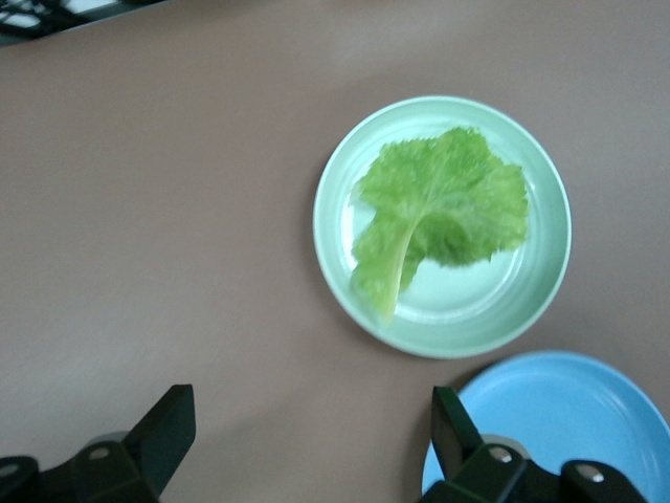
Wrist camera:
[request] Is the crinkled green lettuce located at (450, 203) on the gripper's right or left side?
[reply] right
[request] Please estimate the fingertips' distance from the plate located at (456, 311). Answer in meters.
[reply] approximately 0.184 m
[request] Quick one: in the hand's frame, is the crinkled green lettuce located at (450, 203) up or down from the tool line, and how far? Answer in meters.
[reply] up: 0.089 m
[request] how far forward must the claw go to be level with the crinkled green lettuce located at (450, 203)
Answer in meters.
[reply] approximately 0.152 m
